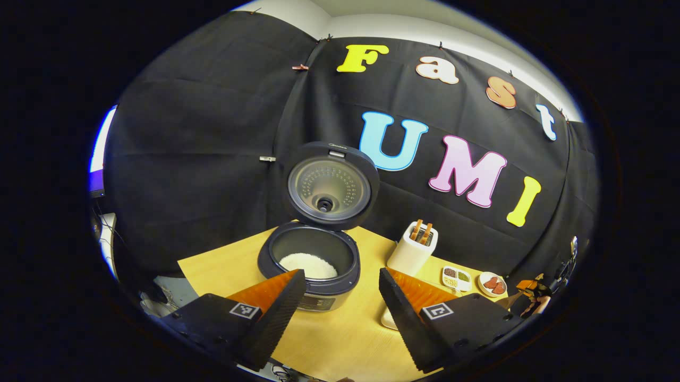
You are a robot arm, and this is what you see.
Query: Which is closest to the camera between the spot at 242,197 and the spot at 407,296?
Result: the spot at 407,296
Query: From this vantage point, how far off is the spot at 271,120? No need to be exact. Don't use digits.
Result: eighty-six centimetres
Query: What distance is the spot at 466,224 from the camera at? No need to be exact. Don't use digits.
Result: sixty-four centimetres
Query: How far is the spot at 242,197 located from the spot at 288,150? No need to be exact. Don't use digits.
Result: forty-three centimetres
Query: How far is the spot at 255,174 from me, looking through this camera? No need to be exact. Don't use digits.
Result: ninety-three centimetres
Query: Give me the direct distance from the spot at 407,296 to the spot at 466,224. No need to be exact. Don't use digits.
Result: seventy-nine centimetres
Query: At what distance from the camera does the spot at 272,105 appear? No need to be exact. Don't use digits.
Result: eighty-two centimetres
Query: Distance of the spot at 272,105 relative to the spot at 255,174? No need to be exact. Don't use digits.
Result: forty-nine centimetres
